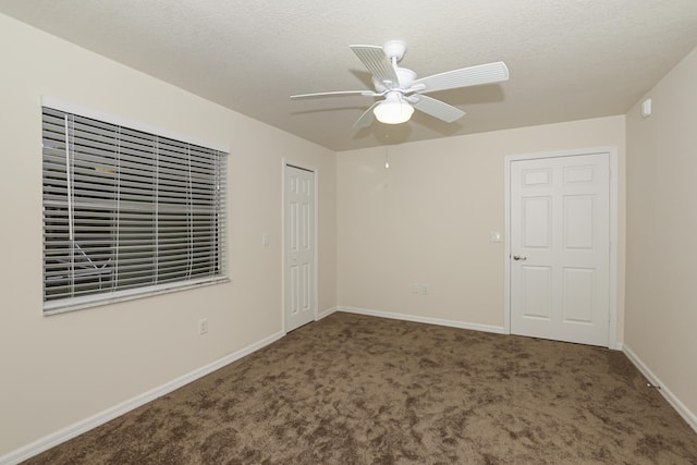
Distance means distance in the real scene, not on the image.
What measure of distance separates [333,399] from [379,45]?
2458 mm

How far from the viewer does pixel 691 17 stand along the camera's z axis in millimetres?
1792

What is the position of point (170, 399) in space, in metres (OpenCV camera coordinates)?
(-1.34, 1.25, 2.52)

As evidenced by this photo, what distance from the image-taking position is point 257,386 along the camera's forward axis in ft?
8.93

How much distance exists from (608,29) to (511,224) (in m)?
2.31

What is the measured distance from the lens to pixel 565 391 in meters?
2.62

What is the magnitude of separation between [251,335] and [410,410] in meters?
1.82

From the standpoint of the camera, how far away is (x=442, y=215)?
4277mm

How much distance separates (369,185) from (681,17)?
3.37 metres

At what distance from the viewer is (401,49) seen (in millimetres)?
2018

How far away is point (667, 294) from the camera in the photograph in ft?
8.29

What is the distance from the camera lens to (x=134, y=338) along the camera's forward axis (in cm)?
242

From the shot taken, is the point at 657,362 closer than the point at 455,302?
Yes

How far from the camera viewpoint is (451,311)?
4.25m

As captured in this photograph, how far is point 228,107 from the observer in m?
3.15

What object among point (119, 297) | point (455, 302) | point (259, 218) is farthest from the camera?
point (455, 302)

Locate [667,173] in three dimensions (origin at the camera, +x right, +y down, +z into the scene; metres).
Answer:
(2.39, -0.44, 2.52)

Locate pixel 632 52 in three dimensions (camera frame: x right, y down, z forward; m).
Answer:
(1.82, -1.15, 2.15)

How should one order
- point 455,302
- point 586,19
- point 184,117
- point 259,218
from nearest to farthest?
point 586,19
point 184,117
point 259,218
point 455,302

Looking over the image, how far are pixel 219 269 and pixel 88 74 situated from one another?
1770mm

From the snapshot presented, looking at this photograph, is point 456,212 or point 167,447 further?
point 456,212

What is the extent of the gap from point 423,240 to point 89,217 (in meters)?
3.49

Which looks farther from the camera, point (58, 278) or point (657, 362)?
point (657, 362)
